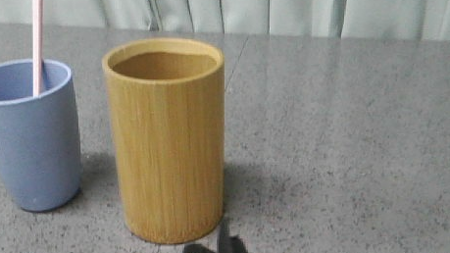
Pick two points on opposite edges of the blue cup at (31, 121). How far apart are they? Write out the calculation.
Physical size ≈ 12.2 cm
Opposite edges: (7, 61), (64, 203)
Apparent size = √((64 − 7)² + (203 − 61)²) = 153 px
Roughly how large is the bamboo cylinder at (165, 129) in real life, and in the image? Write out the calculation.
Physical size ≈ 15.0 cm
Opposite edges: (162, 38), (169, 243)
Apparent size = √((169 − 162)² + (243 − 38)²) = 205 px
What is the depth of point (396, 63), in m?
0.634
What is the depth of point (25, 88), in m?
0.397
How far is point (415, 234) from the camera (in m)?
0.359
